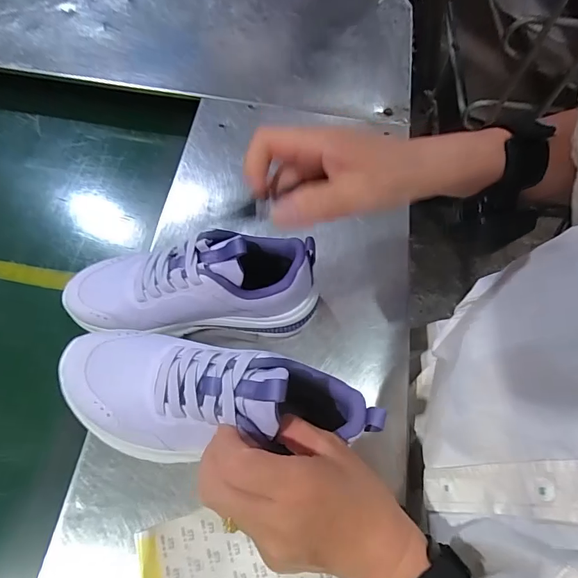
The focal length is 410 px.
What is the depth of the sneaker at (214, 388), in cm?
27.7
